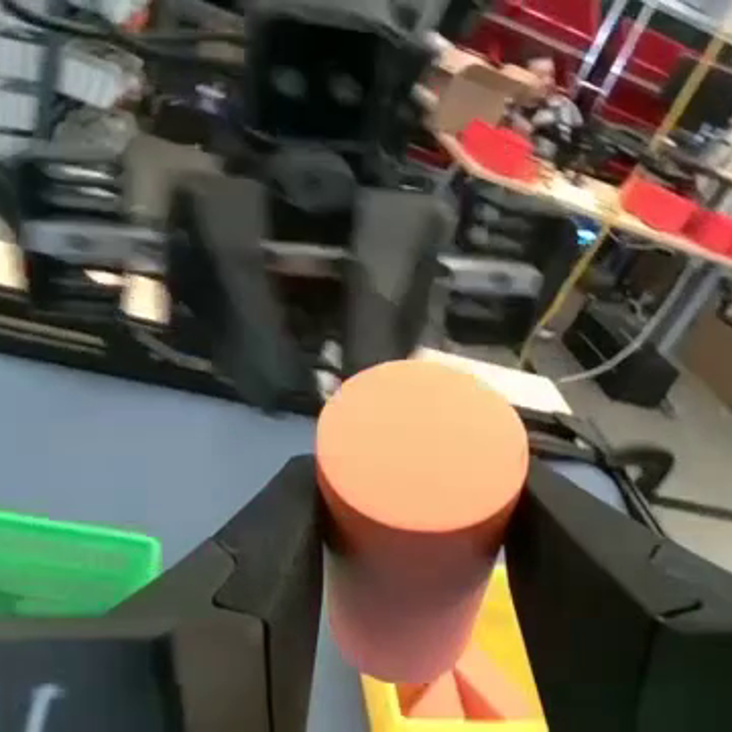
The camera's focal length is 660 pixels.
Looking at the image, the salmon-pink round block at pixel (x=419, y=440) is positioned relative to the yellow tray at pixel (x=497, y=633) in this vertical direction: up.
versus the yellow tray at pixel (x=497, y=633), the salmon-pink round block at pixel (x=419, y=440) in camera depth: closer
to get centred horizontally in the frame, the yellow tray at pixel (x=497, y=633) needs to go left.
